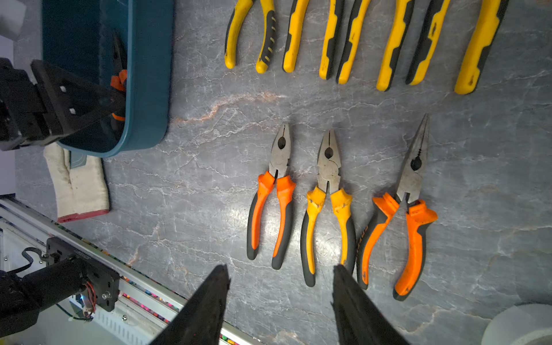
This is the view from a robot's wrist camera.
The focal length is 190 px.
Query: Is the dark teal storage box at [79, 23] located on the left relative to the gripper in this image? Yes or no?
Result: yes
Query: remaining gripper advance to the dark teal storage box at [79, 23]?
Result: 10.0 inches
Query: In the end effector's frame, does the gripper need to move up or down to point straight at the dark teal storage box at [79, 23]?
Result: up
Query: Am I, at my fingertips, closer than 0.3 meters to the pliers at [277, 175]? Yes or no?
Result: yes
